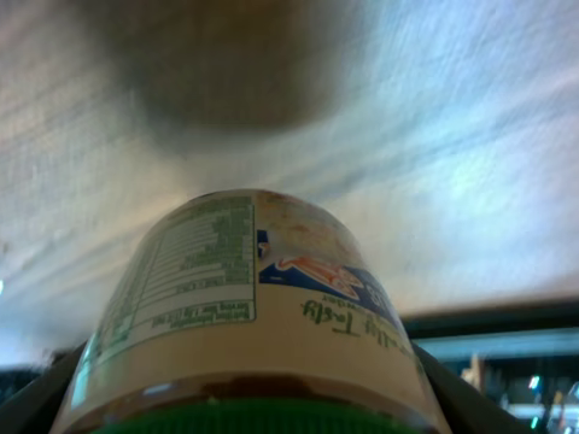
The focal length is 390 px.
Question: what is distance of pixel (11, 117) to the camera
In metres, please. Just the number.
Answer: 0.113

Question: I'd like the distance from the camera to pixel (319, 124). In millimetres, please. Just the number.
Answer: 117

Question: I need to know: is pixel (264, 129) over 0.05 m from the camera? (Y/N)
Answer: Y

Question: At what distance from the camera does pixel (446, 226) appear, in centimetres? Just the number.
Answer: 17.0

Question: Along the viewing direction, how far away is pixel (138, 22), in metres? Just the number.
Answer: 0.087

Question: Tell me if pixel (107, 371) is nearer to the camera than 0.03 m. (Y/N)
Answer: N

